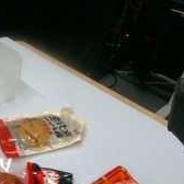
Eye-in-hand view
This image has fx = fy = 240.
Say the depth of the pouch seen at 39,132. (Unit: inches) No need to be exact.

The camera is 16 inches from the pouch seen at 39,132.

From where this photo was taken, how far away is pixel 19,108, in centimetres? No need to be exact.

Looks like 46 centimetres.

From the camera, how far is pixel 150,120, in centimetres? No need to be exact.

54 centimetres.

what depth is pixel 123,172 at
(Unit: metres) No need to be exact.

The camera is 0.37 metres from pixel 123,172.

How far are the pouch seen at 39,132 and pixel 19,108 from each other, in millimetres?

I get 94 millimetres.

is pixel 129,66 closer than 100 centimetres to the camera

No

